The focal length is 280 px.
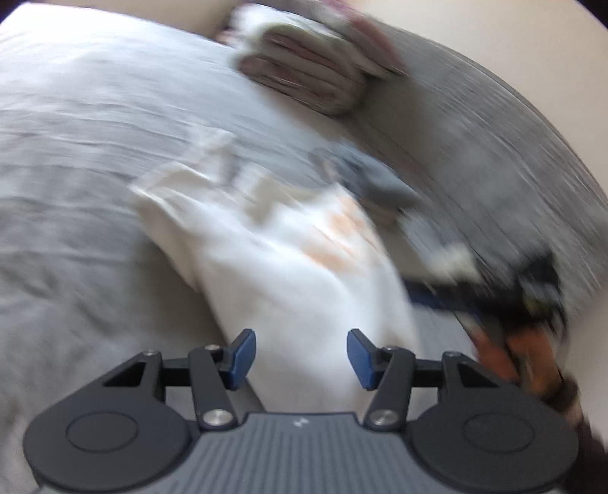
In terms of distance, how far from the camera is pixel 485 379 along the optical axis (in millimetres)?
73

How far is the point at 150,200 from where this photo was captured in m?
0.20

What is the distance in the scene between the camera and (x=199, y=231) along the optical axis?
20.6 centimetres

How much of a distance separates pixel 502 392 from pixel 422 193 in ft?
3.14

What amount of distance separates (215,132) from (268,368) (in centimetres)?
41.7

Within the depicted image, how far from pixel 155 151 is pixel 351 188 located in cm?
35.2

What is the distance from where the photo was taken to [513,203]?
698mm

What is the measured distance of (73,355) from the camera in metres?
0.14

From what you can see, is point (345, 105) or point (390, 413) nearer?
point (390, 413)

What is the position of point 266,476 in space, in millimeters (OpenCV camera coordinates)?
(-6, 40, 44)

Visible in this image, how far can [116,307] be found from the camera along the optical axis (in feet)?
0.58

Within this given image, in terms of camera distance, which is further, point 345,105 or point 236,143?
point 345,105

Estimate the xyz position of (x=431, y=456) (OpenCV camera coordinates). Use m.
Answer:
(0.027, 0.039, 0.045)

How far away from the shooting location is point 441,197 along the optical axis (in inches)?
33.48

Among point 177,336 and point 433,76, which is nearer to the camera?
point 177,336

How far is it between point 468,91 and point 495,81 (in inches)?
5.42

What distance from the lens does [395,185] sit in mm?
550
